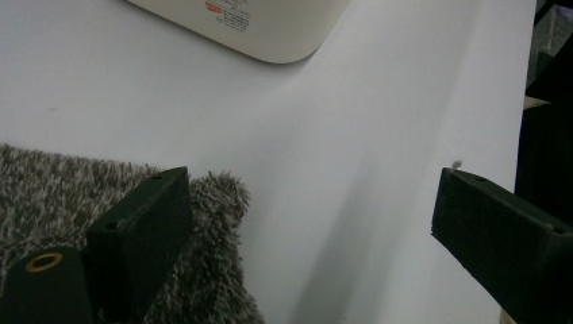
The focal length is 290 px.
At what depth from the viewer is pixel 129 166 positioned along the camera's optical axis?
0.438ft

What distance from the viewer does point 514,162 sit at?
180 millimetres

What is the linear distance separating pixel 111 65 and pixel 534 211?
21.3 cm

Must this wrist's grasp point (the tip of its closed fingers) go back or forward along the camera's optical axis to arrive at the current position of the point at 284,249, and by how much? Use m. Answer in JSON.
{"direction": "forward", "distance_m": 0.030}

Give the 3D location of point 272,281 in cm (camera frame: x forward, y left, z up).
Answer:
(13.6, 0.7, -5.6)

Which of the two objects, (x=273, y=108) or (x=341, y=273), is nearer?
(x=341, y=273)

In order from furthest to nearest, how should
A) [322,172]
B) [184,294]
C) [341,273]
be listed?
1. [322,172]
2. [341,273]
3. [184,294]

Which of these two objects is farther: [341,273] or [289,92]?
[289,92]

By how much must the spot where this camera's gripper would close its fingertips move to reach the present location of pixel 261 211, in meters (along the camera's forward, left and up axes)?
(0.037, 0.022, -0.018)

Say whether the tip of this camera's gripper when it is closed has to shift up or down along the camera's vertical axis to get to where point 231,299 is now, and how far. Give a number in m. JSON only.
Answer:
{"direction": "down", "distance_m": 0.042}

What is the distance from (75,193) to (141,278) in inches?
3.23

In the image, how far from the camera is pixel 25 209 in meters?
0.12

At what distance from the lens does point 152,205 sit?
0.07 m

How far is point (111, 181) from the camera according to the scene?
0.13 m

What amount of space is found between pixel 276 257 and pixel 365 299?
0.05 meters

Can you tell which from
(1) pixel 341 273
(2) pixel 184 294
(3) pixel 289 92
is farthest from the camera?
(3) pixel 289 92

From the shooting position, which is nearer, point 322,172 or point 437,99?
point 322,172

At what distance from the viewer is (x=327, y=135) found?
17.4 centimetres

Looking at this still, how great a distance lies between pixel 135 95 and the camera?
0.567ft

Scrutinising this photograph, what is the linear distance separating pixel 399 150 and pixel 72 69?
0.20m

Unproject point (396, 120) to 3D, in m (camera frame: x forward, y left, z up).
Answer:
(0.184, -0.069, 0.026)

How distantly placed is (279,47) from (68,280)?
0.15 m

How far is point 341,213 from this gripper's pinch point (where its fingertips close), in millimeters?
49

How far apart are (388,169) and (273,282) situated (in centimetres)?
8.9

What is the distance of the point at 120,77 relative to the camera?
17.7cm

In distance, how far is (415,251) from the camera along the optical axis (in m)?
0.15

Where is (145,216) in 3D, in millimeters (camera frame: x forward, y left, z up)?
(69, 34, -13)
